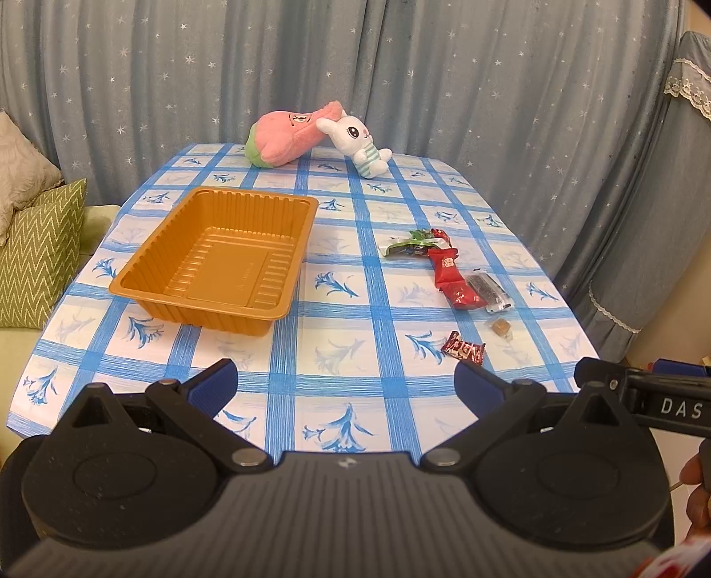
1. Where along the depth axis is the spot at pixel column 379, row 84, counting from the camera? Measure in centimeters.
85.2 centimeters.
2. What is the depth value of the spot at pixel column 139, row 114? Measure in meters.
0.809 meters.
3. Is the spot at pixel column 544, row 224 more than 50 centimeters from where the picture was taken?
Yes.
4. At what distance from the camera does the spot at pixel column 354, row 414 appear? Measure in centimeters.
31.3 centimeters.
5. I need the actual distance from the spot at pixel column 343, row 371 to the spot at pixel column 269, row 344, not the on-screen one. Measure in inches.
3.5 inches.
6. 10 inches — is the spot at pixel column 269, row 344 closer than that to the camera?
No.
